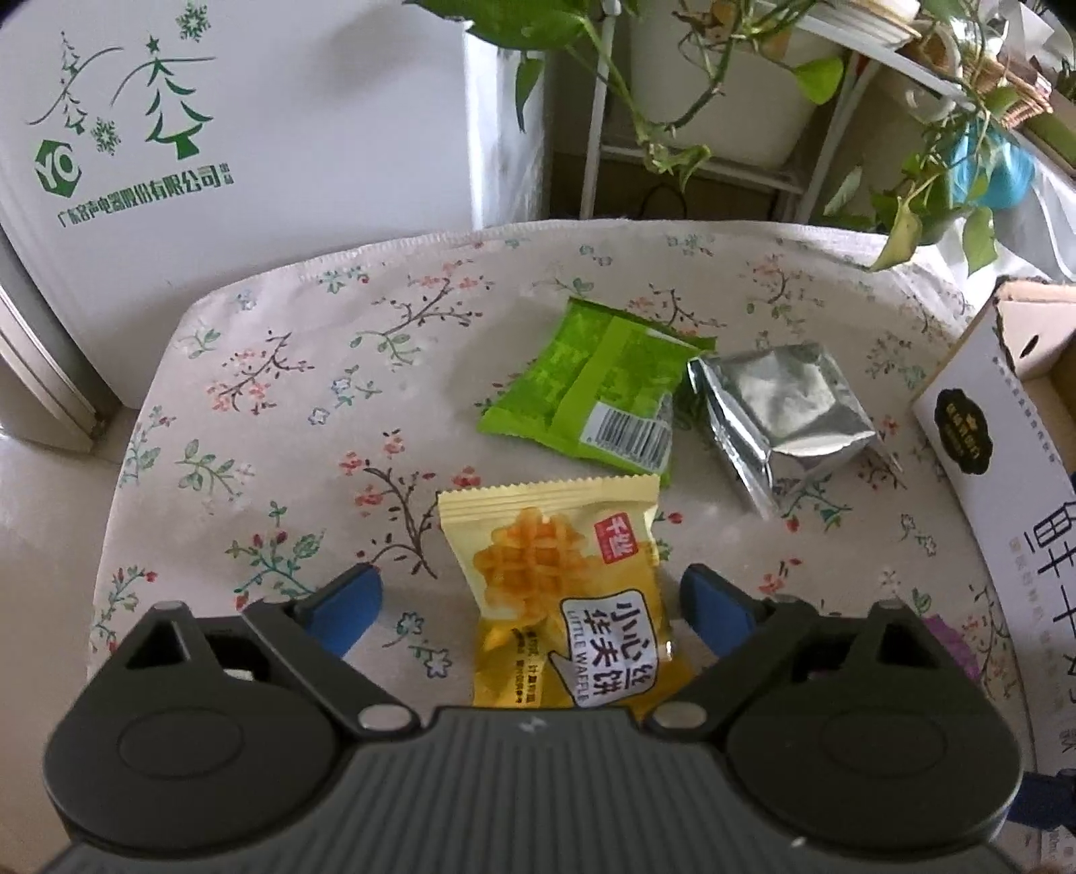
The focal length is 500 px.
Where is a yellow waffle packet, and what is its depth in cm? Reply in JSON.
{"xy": [558, 563], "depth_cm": 13.8}
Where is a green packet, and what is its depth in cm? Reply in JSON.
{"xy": [596, 396], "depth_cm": 18.2}
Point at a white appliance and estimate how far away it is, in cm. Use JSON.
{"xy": [185, 146], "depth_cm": 20.6}
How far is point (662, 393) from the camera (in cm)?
18.2
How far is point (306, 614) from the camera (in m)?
0.097
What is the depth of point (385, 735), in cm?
5.8
